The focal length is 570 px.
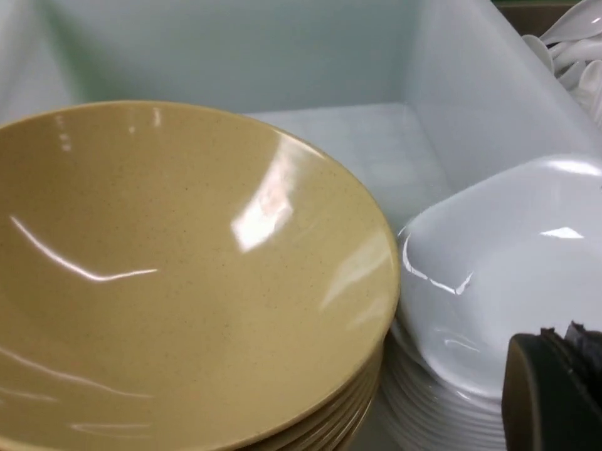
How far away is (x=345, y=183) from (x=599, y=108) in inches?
12.40

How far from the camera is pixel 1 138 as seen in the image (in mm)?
306

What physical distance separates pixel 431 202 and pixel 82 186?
0.994ft

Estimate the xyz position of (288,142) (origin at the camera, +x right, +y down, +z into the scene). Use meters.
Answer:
(-0.008, -0.051, 0.346)

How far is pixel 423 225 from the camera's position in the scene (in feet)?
0.994

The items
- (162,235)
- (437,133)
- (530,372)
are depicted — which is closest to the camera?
(530,372)

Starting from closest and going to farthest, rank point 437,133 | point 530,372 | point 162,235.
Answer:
point 530,372, point 162,235, point 437,133

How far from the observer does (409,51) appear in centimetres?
59.9

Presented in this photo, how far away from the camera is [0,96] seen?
42.1cm

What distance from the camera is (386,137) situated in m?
0.592

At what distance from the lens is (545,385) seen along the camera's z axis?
0.301 ft

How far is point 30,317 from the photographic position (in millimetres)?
296

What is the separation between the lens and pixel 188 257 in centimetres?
35.0

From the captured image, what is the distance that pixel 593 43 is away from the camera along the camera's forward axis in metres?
0.605

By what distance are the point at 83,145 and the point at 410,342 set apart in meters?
0.213

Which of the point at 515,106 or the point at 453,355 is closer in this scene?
the point at 453,355

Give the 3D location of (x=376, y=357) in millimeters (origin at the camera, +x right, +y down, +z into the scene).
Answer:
(34, 59, 251)

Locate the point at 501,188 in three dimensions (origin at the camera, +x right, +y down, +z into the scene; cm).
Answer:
(11.1, -2.0, 30.7)

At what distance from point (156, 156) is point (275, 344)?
13.7 cm

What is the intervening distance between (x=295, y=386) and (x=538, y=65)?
297mm

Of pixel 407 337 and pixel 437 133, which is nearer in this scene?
pixel 407 337
